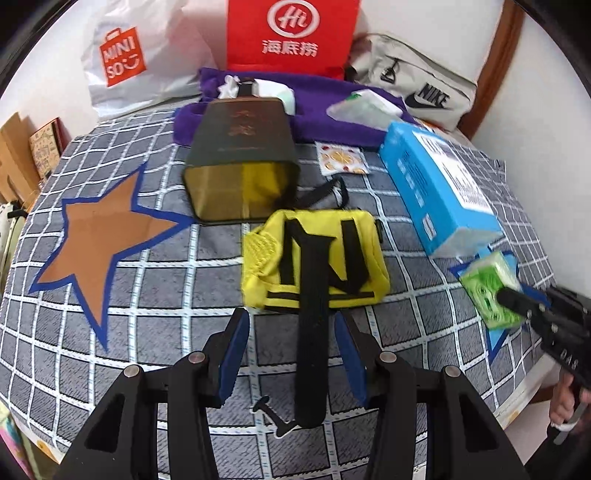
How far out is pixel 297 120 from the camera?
0.221 meters

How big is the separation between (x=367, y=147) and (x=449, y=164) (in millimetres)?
107

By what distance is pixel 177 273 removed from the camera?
15.2cm

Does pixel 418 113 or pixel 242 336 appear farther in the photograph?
pixel 418 113

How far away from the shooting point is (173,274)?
0.151 metres

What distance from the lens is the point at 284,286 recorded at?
14.7 centimetres

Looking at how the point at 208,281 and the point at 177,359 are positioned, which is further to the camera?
the point at 208,281

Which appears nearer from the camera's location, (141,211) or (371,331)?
(371,331)

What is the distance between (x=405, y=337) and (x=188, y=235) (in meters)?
0.187

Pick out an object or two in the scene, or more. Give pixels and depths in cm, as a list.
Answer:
- orange star [99, 243]: 15.1 cm
- purple towel [325, 122]: 22.5 cm
- black strap [312, 350]: 13.5 cm
- grey checked cover [155, 266]: 15.2 cm
- dark box [240, 147]: 13.7 cm
- yellow pouch [258, 258]: 14.6 cm

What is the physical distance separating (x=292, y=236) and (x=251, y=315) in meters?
0.062

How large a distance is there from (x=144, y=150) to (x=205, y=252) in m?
0.189

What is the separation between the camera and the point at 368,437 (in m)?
0.110

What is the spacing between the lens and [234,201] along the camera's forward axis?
0.528 feet

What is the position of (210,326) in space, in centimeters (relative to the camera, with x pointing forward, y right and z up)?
(13.6, -5.3, -4.6)

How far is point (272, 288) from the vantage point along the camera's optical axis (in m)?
0.144

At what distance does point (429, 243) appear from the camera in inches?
7.26

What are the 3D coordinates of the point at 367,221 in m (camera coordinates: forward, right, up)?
(0.165, 0.057, 0.027)
